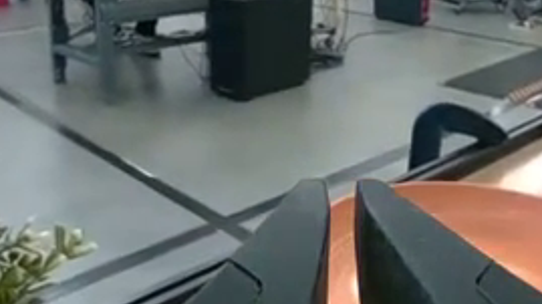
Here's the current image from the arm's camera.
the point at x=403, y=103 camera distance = 3.73 m
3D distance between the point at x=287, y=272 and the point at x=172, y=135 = 3.18 m
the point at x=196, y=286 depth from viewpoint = 0.44 m
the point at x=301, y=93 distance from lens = 3.87 m
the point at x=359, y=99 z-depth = 3.80 m
